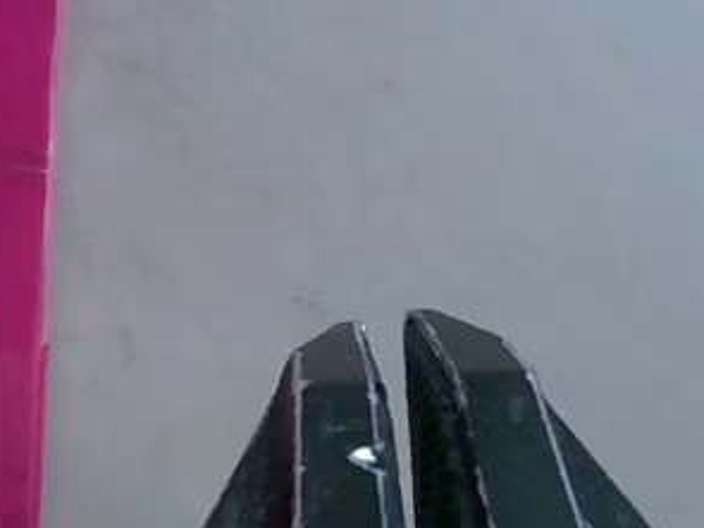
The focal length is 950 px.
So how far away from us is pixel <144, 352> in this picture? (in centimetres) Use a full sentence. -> The camera sees pixel <144, 352> at a depth of 11.3 cm.
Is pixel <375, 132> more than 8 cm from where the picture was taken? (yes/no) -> Yes.
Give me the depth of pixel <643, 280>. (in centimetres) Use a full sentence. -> Seen from the camera, pixel <643, 280> lies at a depth of 14.7 cm.
